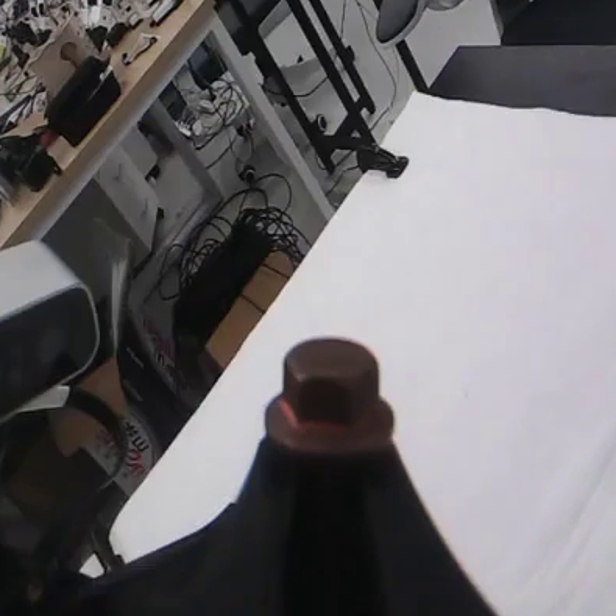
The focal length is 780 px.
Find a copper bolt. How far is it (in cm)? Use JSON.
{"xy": [328, 410], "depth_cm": 10.4}
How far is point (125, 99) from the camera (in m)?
1.438
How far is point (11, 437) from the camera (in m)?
0.184
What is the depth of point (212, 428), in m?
0.652
